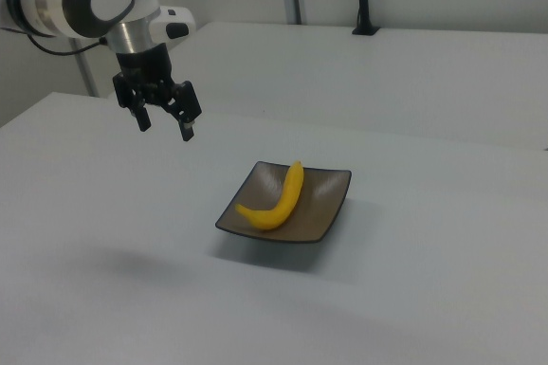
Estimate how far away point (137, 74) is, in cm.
85.8
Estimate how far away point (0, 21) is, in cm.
74.1
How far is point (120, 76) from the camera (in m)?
0.929
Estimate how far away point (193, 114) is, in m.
0.900
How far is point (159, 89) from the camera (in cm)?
89.1
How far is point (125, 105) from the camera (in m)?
0.955
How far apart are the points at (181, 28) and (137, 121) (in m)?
0.205
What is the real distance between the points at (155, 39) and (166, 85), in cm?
8.1
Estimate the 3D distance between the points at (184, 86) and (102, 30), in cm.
16.8
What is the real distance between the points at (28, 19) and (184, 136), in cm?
29.2
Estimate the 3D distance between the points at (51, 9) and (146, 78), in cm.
18.6
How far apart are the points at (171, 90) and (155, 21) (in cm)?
11.5
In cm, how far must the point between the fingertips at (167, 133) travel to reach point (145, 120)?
4.7
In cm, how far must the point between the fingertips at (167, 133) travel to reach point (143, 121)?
4.7
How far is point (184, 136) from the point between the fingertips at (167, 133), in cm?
5.0
